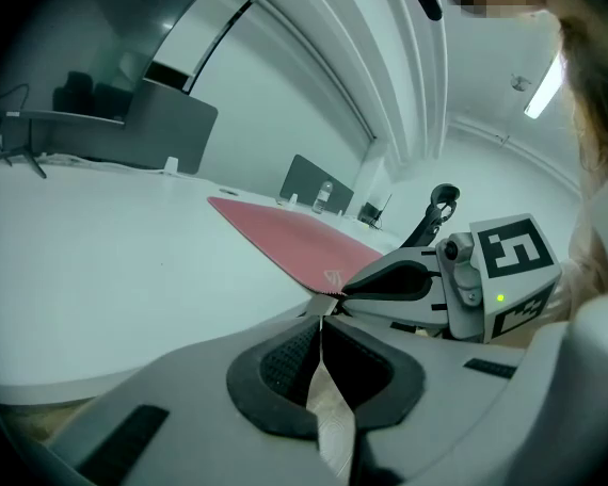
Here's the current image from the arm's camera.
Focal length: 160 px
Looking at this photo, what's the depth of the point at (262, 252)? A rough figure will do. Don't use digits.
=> twenty-four centimetres
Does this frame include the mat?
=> yes
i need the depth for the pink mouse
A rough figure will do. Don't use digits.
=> not in view
